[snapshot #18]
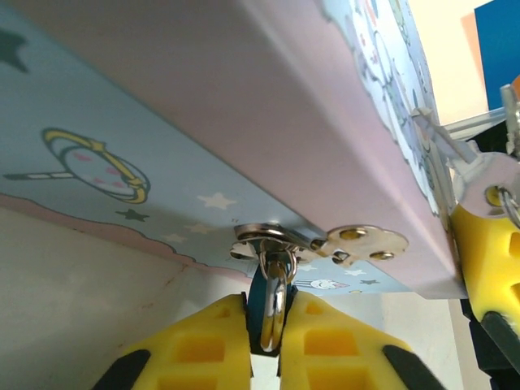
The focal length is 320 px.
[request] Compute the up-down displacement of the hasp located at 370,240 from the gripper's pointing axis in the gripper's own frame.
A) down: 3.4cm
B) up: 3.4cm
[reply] B)
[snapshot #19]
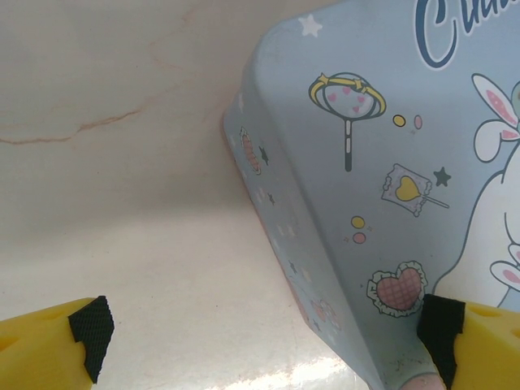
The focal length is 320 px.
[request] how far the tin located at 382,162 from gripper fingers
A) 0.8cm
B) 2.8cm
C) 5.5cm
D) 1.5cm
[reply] C)
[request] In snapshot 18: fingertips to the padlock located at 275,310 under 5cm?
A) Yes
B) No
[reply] A)
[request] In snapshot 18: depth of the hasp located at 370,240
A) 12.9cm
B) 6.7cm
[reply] B)
